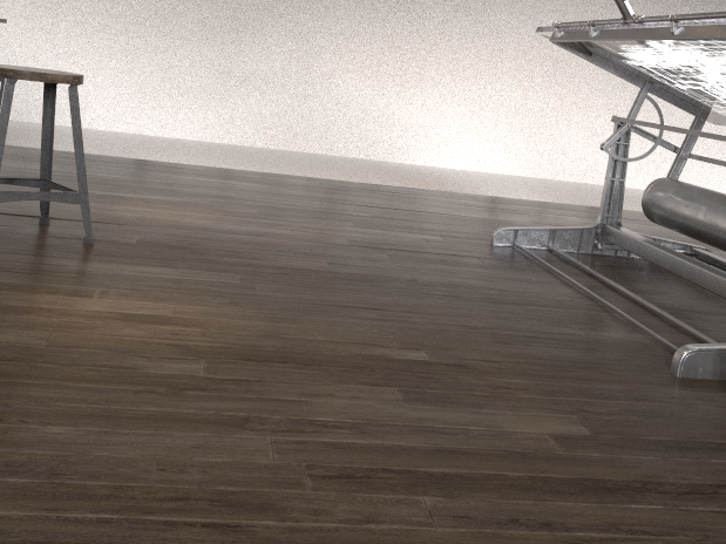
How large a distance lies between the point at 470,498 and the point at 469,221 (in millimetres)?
3236

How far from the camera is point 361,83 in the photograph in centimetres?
732

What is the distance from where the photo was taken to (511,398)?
225 cm

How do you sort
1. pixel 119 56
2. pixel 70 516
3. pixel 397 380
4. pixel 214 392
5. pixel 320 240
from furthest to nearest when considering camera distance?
pixel 119 56, pixel 320 240, pixel 397 380, pixel 214 392, pixel 70 516

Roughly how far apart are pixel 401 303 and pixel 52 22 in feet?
15.9

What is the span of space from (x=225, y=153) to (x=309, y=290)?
12.4 ft

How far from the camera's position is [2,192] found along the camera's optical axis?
3.12 metres

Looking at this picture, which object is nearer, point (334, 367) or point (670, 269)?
point (334, 367)

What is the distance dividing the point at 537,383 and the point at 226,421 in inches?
30.8

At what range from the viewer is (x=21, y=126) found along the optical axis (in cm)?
674

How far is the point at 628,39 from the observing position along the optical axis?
10.7 feet

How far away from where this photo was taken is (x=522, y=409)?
218 centimetres

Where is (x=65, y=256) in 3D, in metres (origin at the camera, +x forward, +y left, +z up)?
(3.10, 0.87, 0.05)

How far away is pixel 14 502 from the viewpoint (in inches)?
59.5

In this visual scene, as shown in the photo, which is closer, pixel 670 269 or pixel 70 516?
pixel 70 516

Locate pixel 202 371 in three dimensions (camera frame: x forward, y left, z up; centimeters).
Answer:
(218, 33, -20)

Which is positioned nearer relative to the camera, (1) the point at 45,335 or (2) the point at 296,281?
(1) the point at 45,335

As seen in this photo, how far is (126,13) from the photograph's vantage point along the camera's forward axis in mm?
6993

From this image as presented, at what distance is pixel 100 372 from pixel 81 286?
0.70 meters

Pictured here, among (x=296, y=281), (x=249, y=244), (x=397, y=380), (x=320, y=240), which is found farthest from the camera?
(x=320, y=240)

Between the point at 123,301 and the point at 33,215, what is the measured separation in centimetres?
118

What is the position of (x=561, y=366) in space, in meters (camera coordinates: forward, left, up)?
(2.53, -0.48, -0.23)

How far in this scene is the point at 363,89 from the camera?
732 centimetres
